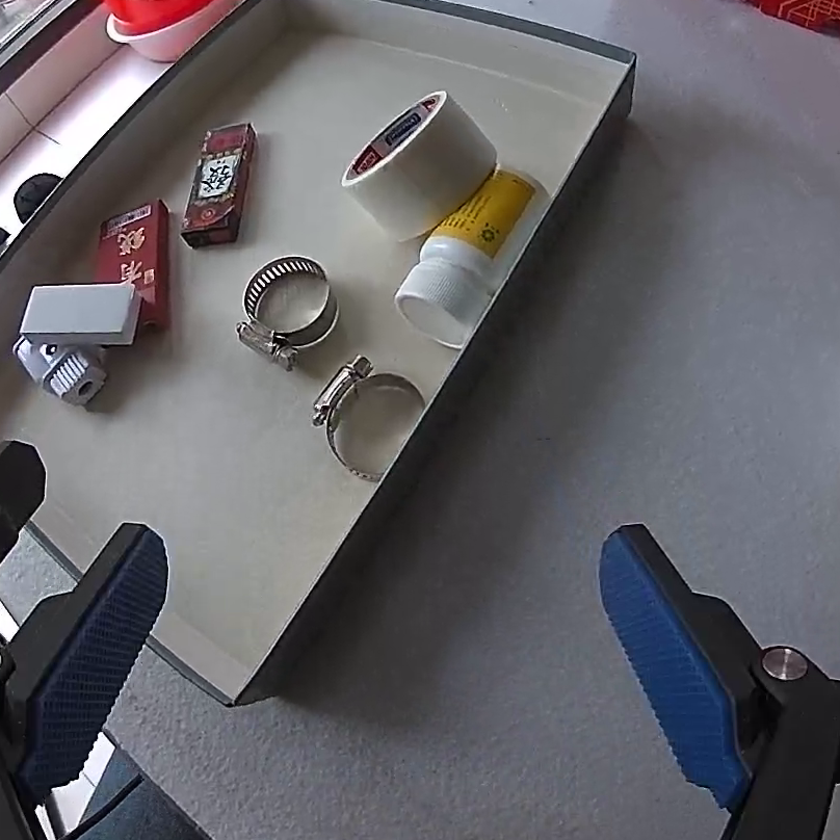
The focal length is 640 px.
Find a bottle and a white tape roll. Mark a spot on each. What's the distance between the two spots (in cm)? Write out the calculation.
Bottle: pixel (447, 292), depth ≈ 20.3 cm
White tape roll: pixel (424, 165), depth ≈ 20.8 cm
Offset in the image plane ≈ 4.4 cm
Depth offset = 20.8 - 20.3 = 0.5 cm
Total distance = √(offset in the image plane² + depth offset²) = √(4.4² + 0.5²) = 4.4 cm
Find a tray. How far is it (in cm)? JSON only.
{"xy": [199, 443], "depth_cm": 23.2}
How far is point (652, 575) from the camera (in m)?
0.09
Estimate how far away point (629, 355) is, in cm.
22.0
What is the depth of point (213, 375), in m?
0.24
